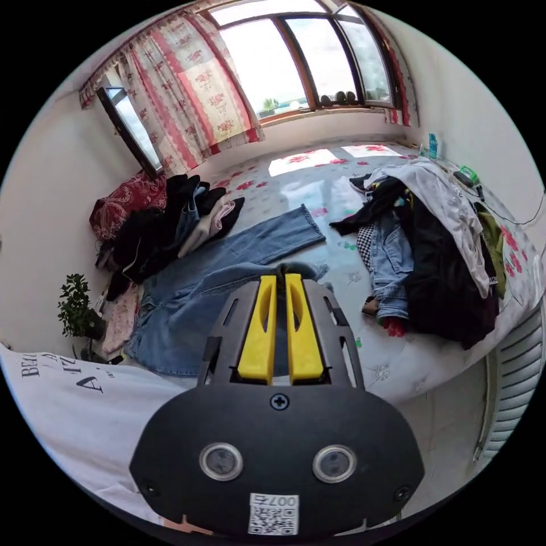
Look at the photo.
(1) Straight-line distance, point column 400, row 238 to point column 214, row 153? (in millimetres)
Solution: 2165 mm.
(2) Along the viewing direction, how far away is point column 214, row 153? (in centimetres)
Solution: 155.5 cm.
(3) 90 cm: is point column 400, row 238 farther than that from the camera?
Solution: No.
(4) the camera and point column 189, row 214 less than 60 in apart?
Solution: Yes.
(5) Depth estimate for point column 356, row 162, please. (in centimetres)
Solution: 100.7 cm.
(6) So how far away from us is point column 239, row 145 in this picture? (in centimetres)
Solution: 151.0 cm.
